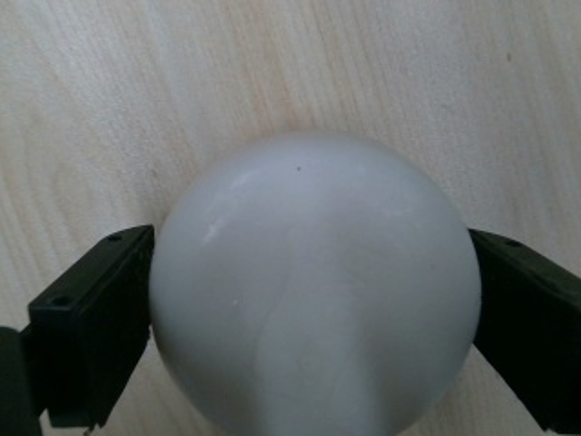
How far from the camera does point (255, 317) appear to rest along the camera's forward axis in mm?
63

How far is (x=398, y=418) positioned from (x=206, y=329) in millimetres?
36

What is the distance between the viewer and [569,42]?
0.332 ft

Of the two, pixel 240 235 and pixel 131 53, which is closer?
pixel 240 235

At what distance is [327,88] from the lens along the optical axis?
10.1 centimetres

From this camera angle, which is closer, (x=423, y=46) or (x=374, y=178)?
(x=374, y=178)

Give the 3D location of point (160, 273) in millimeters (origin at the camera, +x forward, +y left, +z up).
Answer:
(66, 22, -9)

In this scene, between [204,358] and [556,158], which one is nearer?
[204,358]

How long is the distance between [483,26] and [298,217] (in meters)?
0.076

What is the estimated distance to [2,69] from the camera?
96 millimetres

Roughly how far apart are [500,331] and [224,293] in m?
0.055

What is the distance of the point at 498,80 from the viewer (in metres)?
0.102

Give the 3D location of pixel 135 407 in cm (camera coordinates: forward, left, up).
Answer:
(11.6, 4.7, -5.7)

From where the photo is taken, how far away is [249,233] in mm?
61

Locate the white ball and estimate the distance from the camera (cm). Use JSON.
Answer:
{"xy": [313, 291], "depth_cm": 6.2}

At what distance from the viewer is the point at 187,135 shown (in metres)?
0.102

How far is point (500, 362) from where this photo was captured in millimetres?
81
